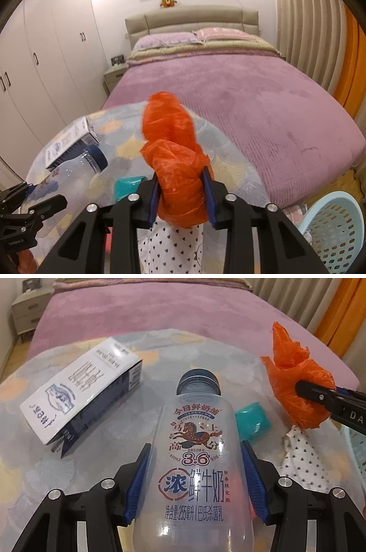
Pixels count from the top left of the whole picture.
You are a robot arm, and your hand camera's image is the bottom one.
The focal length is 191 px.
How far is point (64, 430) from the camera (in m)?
0.134
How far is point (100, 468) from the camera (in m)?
0.150
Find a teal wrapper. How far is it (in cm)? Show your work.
Pixel: (253, 422)
Edge pixels: (243, 407), (258, 437)
Size in the image = sqrt((258 - 243)^2 + (437 - 407)^2) = 34 px
Physical size ≈ 3.6 cm
Distance from the camera = focal length * physical size / size in the image = 191 * 3.6 / 34 = 20.2 cm
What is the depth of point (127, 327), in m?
0.663
